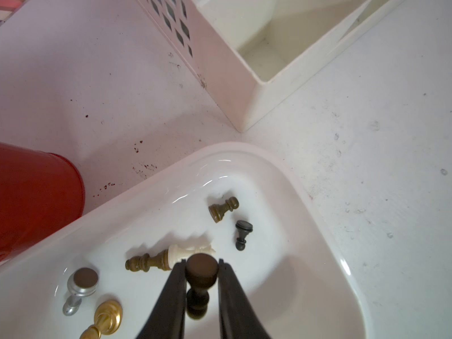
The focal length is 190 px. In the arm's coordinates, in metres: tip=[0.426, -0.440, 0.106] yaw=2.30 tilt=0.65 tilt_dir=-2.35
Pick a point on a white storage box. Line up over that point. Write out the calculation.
White storage box: at (253, 47)
Going straight down, the gripper lands at: (200, 273)
Error right in the picture ≈ 0.052 m
Error up in the picture ≈ 0.179 m
Picture right, in the arm's axes = (cos(yaw), sin(yaw)) = (cos(2.30), sin(2.30)) = (-0.666, 0.746)
Picture up, in the arm's axes = (-sin(yaw), cos(yaw)) = (-0.746, -0.666)
Move = error right × picture right + error up × picture up = 0.052 × (-0.666, 0.746) + 0.179 × (-0.746, -0.666) = (-0.168, -0.080) m
Goal = tip + move = (0.426, -0.440) + (-0.168, -0.080) = (0.258, -0.520) m
Distance to move = √((-0.168)² + (-0.080)²) = 0.186 m
Lined up to begin with (within 0.02 m)? 0.186 ≥ 0.02, so no
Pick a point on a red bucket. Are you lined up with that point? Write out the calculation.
Red bucket: at (6, 193)
Going straight down, the gripper lands at: (200, 273)
Error right in the picture ≈ -0.119 m
Error up in the picture ≈ 0.038 m
Picture right, in the arm's axes = (cos(yaw), sin(yaw)) = (cos(2.30), sin(2.30)) = (-0.666, 0.746)
Picture up, in the arm's axes = (-sin(yaw), cos(yaw)) = (-0.746, -0.666)
Move = error right × picture right + error up × picture up = -0.119 × (-0.666, 0.746) + 0.038 × (-0.746, -0.666) = (0.051, -0.114) m
Goal = tip + move = (0.426, -0.440) + (0.051, -0.114) = (0.477, -0.554) m
Distance to move = √(0.051² + (-0.114)²) = 0.125 m
Lined up (within 0.02 m)? 0.125 ≥ 0.02, so no
